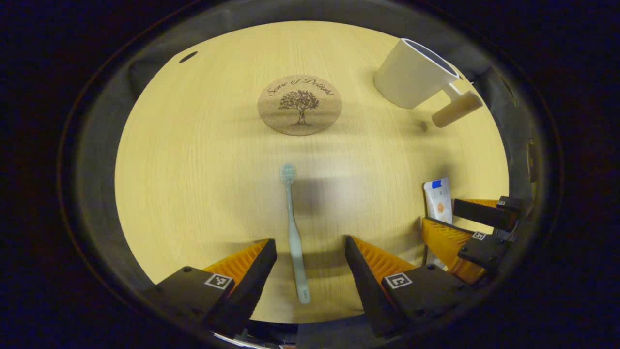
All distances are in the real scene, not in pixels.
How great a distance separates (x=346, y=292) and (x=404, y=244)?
0.100 meters

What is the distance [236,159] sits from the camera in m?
0.147

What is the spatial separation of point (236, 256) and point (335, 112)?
19.1 cm

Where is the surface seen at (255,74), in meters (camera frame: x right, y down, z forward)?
(-0.076, -0.165, 0.162)

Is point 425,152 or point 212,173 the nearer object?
point 212,173

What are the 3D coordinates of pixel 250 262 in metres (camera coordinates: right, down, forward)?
(-0.046, 0.074, 0.096)

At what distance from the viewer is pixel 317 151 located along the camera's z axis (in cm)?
15.4

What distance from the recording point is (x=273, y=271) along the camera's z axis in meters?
0.136

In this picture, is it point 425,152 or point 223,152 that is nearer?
point 223,152

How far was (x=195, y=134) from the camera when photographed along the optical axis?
0.146 m

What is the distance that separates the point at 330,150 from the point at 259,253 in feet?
0.423

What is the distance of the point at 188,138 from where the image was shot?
0.475ft

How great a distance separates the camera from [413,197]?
15.7 cm

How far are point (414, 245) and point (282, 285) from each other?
17.3 cm

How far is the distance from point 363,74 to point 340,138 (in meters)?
0.139

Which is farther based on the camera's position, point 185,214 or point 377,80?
point 377,80

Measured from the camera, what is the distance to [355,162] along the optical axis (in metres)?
0.156

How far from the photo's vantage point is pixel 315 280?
138mm

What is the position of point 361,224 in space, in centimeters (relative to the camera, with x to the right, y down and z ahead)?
(5.4, 5.5, 14.9)

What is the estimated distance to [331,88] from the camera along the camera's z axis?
6.49 inches
